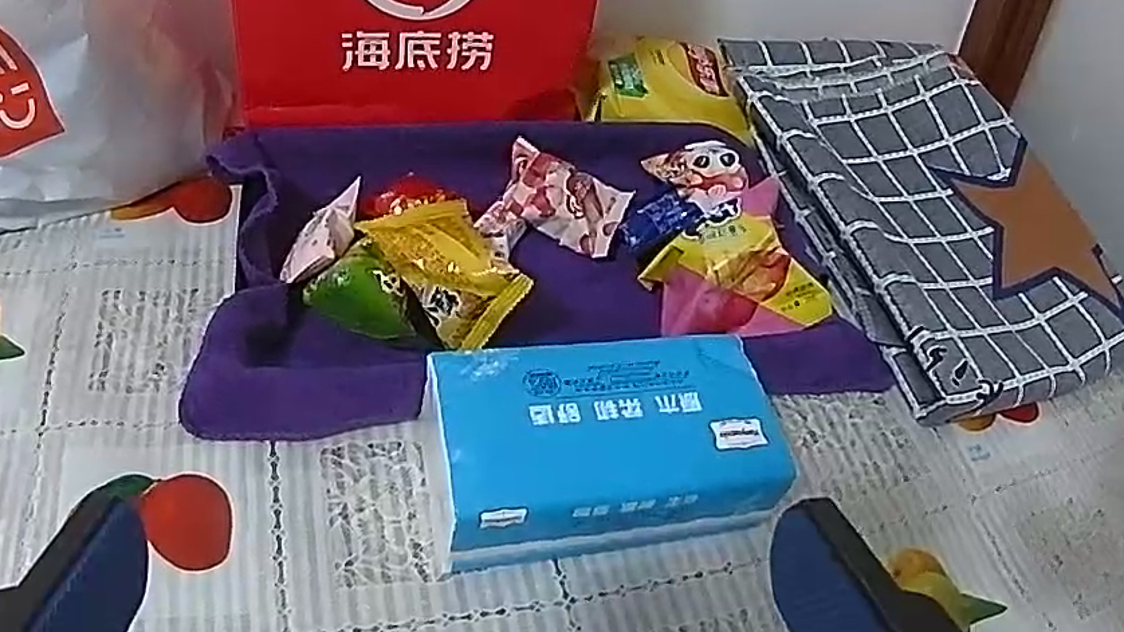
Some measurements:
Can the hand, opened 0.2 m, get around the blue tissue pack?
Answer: yes
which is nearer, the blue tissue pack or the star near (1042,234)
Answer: It looks like the blue tissue pack is nearer.
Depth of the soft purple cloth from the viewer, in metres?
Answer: I'd estimate 0.415 m.
